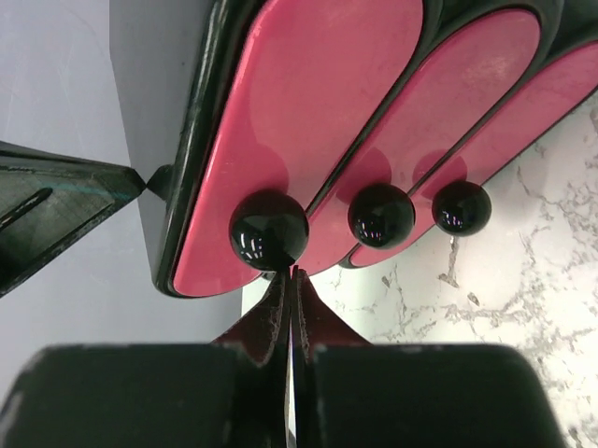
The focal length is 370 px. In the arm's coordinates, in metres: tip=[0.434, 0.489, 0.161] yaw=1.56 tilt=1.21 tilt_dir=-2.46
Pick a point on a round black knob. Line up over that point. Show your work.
Round black knob: at (268, 231)
Going straight down, the gripper lands at: (493, 250)
Error right in the image ≈ 0.013 m (measured parallel to the ground, though from here the point appears left of the landing spot)
Error up in the image ≈ 0.019 m
Image right, in the arm's axes = (cos(yaw), sin(yaw)) = (cos(1.56), sin(1.56)) = (0.011, 1.000)
Image up, in the arm's axes = (-sin(yaw), cos(yaw)) = (-1.000, 0.011)
Move = error right · image right + error up · image up = 0.013 · (0.011, 1.000) + 0.019 · (-1.000, 0.011) = (-0.019, 0.013) m
Goal = tip + move = (0.434, 0.489) + (-0.019, 0.013) = (0.415, 0.502) m
Length of the move = √((-0.019)² + 0.013²) = 0.023 m
Lined up before the move (within 0.02 m)? 0.023 ≥ 0.02, so no
